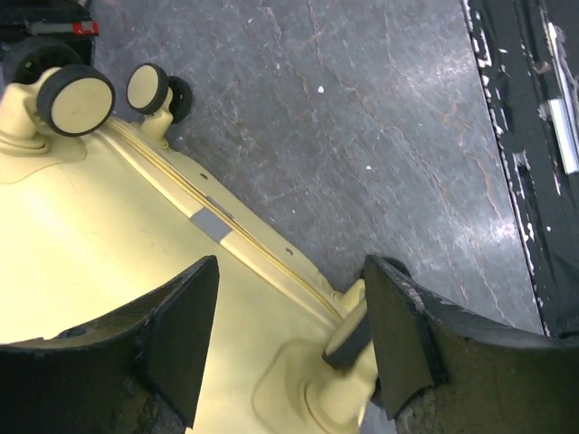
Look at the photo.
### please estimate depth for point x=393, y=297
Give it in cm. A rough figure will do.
Looks like 10 cm.

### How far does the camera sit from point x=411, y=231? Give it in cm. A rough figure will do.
Roughly 37 cm from the viewpoint.

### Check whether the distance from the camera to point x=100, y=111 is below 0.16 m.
No

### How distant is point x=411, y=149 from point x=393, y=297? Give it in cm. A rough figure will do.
I'd say 29 cm.

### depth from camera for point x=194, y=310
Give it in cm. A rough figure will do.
That's 11 cm.

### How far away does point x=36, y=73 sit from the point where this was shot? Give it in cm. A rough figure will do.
It's about 25 cm away.

